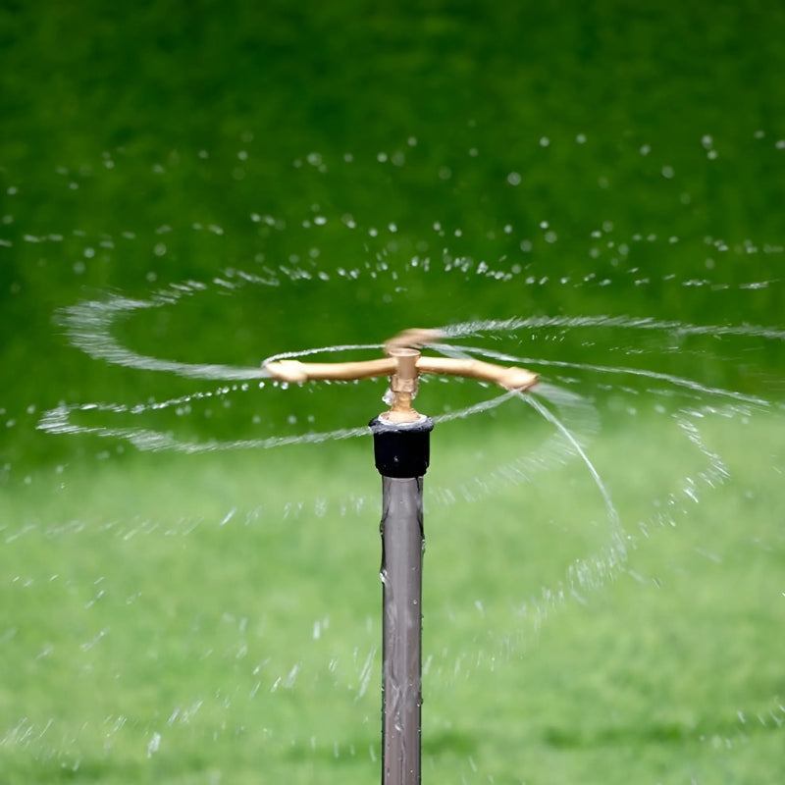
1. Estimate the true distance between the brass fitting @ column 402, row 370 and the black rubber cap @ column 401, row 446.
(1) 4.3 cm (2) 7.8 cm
(1) 4.3 cm
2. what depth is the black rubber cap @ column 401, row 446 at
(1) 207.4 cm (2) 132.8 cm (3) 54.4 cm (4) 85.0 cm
(4) 85.0 cm
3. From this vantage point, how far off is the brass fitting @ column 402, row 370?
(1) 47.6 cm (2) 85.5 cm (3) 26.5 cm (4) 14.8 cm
(2) 85.5 cm
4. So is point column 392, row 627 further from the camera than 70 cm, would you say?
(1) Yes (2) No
(1) Yes
